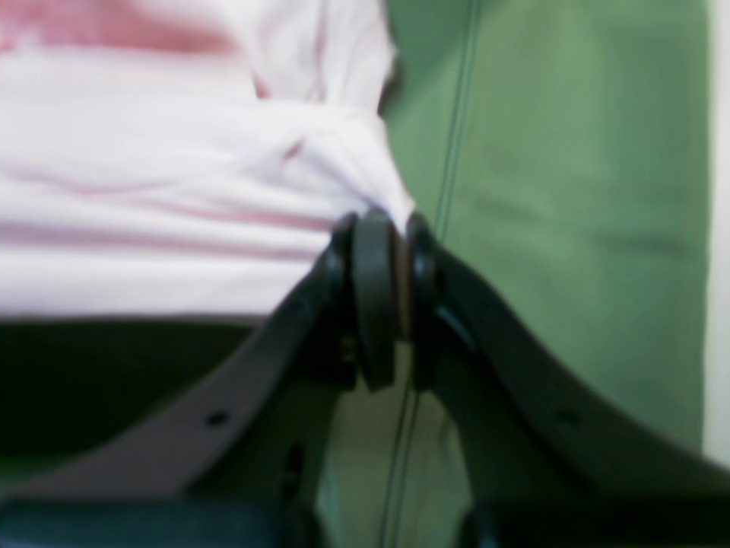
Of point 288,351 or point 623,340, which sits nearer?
point 288,351

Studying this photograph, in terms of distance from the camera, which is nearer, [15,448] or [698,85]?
[15,448]

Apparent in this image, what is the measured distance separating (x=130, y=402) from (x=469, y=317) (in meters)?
0.170

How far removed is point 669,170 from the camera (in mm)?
253

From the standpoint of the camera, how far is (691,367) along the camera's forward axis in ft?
0.823

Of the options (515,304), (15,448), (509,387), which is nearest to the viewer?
(509,387)

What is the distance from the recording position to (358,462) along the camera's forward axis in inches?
8.68

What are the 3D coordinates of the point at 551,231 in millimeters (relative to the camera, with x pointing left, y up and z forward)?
(-115, 26, 247)

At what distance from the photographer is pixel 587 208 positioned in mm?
250

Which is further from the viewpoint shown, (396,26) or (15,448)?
(396,26)

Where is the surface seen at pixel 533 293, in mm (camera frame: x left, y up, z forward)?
(-101, -12, 243)

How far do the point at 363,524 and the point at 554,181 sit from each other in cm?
22.5

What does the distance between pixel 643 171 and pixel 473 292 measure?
0.238 m

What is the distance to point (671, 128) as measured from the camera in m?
0.256

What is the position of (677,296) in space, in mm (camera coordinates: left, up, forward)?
(-200, -14, 251)

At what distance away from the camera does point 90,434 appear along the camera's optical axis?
18.6 cm

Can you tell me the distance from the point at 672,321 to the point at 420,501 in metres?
0.191

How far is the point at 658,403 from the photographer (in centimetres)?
24.6

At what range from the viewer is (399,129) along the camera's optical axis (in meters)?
0.242

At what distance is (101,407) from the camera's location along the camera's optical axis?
0.613 feet

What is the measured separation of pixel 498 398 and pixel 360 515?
0.615 feet

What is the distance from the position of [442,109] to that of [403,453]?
19.8 centimetres

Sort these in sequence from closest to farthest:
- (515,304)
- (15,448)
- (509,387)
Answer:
(509,387), (15,448), (515,304)
